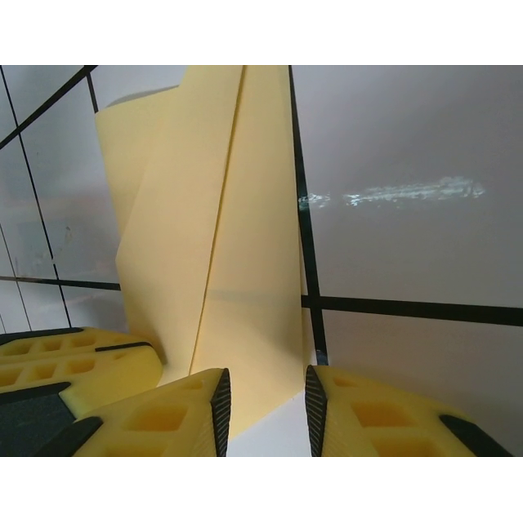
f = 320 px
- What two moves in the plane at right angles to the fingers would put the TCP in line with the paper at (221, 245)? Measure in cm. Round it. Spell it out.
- left two centimetres, up three centimetres
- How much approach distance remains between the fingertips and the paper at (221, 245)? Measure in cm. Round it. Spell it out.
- four centimetres
